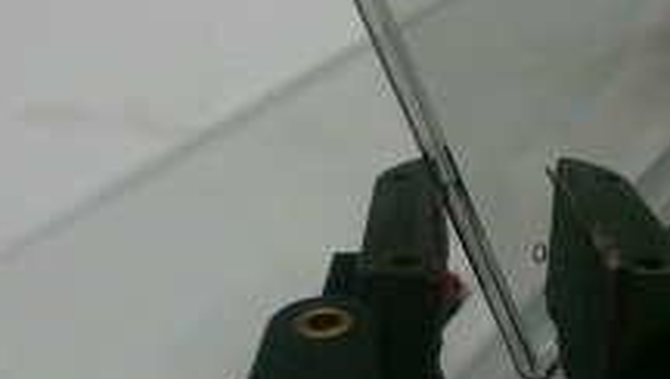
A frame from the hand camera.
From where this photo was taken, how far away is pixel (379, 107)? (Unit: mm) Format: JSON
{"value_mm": 228}
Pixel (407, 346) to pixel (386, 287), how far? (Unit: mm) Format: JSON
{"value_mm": 8}
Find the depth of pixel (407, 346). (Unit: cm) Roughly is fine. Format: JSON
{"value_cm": 8}
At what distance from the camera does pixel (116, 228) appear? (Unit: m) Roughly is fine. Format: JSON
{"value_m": 0.20}
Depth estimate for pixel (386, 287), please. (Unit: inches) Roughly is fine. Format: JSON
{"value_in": 3}
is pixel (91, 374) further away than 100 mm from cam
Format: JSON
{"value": true}
